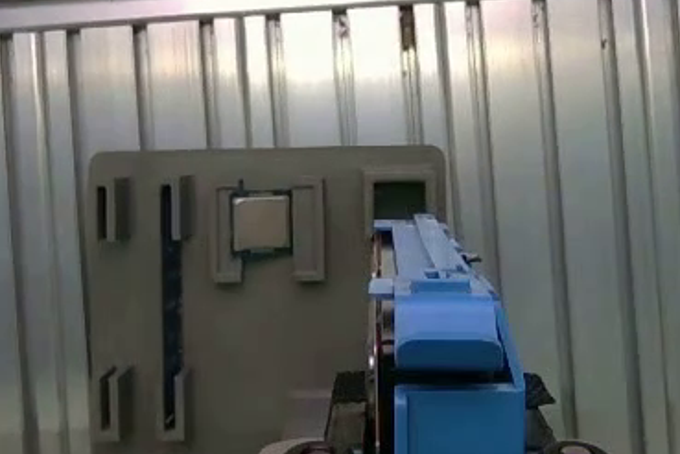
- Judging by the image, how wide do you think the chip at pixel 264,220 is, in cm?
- 3.2 cm
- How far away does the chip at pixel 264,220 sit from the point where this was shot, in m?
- 0.417 m
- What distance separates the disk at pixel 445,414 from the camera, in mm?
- 115 mm
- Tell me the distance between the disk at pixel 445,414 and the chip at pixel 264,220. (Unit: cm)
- 31.2 cm
